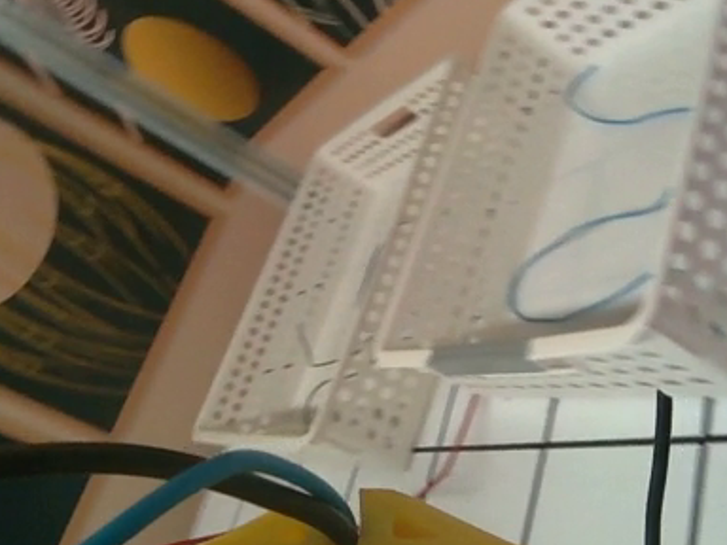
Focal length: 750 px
closer to camera (the point at <546, 438> vs the point at <220, 228>) ... the point at <546, 438>
closer to camera (the point at <38, 167> vs the point at <705, 201>) ... the point at <705, 201>
the point at <141, 78> depth estimate ... 0.945 m
viewer distance to the point at <95, 313> ... 0.884 m
the point at <568, 10> depth ... 0.528 m
